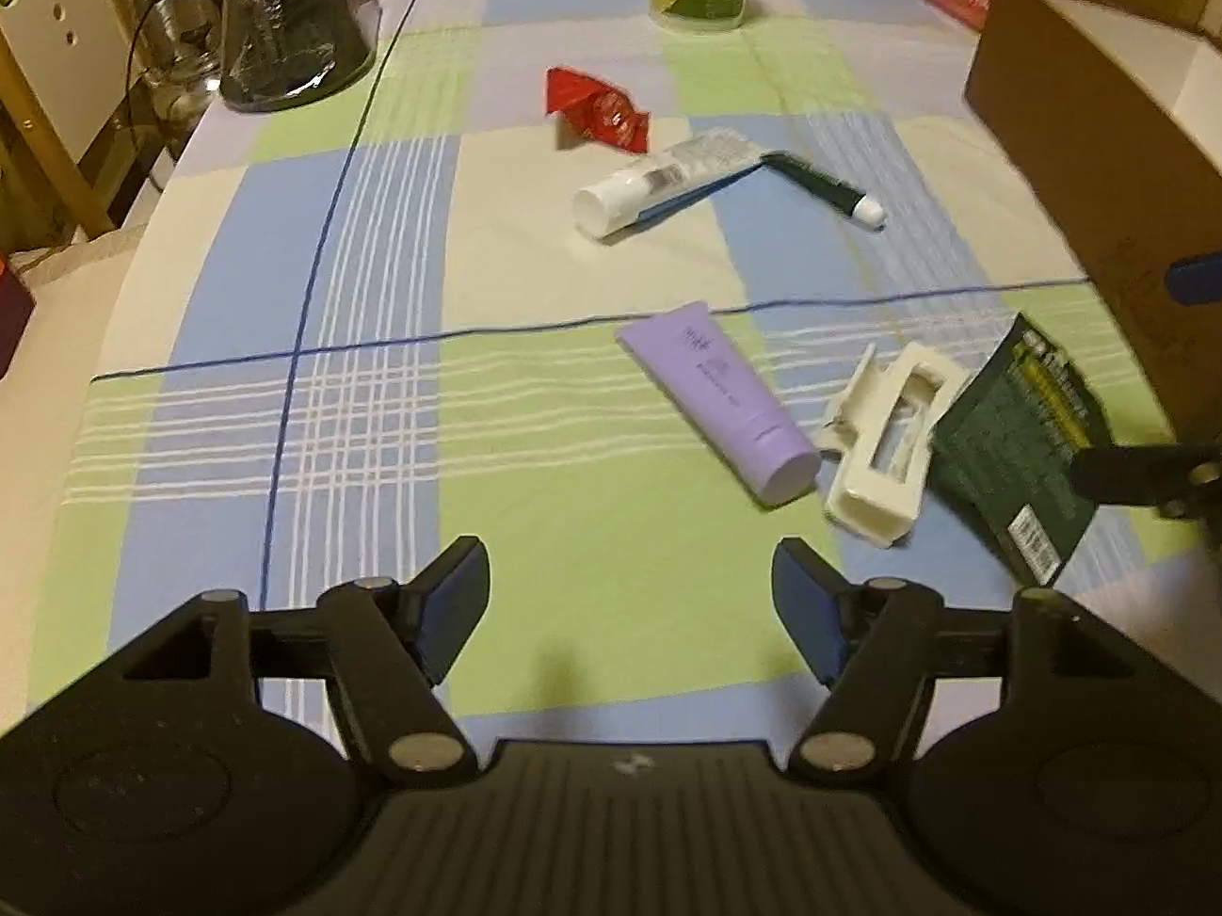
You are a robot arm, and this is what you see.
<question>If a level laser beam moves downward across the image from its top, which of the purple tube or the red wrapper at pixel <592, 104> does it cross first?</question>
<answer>the red wrapper</answer>
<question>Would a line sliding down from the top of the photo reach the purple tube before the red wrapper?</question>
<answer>no</answer>
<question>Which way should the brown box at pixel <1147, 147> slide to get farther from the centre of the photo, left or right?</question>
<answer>right</answer>
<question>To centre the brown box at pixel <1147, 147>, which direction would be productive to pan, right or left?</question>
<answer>right</answer>
